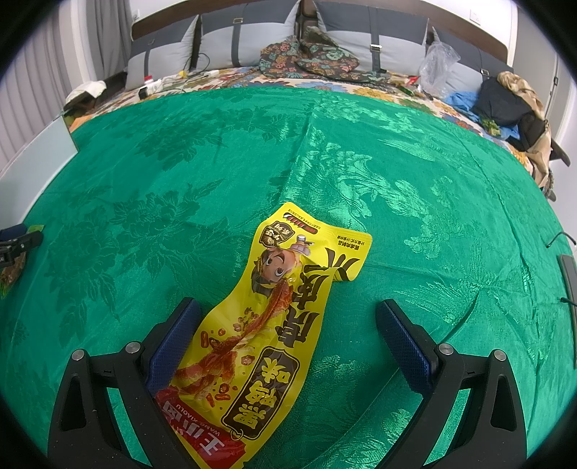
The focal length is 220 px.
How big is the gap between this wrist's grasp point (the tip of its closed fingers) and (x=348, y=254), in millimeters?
46

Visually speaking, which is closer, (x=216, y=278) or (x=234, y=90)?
(x=216, y=278)

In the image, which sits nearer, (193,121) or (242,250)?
(242,250)

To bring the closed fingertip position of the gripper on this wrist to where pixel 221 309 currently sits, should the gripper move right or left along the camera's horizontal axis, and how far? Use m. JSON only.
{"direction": "left", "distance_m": 0.035}

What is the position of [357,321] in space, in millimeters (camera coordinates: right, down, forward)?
(38, 43, 107)

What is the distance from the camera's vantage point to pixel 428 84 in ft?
2.17

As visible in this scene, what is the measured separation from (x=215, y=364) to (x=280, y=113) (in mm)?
282

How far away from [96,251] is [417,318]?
0.781 feet

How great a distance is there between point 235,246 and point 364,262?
0.263 feet

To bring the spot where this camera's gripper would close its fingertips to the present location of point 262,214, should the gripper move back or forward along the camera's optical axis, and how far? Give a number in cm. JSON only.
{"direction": "forward", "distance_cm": 2.4}

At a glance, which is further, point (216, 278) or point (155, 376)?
point (216, 278)

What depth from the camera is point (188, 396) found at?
80mm

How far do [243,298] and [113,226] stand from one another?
140 mm

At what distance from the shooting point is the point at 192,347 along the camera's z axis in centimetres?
9.9

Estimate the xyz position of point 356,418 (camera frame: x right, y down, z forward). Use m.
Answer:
(0.034, 0.085, 0.077)

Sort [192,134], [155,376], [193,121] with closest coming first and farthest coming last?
[155,376]
[192,134]
[193,121]

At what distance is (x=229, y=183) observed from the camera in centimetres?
17.5

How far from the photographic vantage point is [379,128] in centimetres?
24.0

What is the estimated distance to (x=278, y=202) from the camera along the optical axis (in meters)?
0.16

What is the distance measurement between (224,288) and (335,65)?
2.962 ft

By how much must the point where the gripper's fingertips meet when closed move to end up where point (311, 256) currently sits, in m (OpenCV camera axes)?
(0.014, -0.026, 0.001)

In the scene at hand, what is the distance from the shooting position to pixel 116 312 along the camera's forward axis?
0.11 meters

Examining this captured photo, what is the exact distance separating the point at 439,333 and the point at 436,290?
0.094 feet

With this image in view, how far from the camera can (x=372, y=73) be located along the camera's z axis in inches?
24.96

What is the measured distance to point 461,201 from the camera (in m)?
0.16

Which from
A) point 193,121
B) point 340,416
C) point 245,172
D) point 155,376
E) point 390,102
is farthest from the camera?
point 390,102

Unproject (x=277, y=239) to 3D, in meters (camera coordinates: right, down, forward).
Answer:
(-0.005, 0.000, 0.139)
